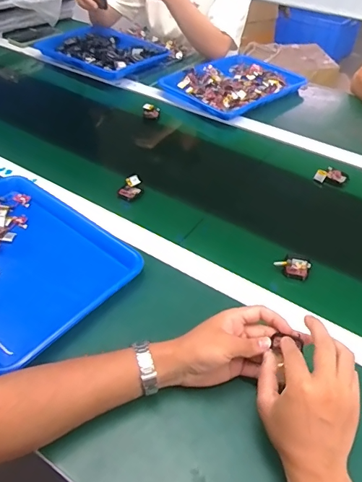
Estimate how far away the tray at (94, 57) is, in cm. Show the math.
Endpoints: (32, 46), (169, 55)
True span ≈ 36.8 cm
Span in the image = √((169 − 32)² + (55 − 46)²) = 137 px
Focal length ≈ 420 px
Distance = focal length × true span ÷ span in the image = 420 × 36.8 ÷ 137 = 112.8 cm
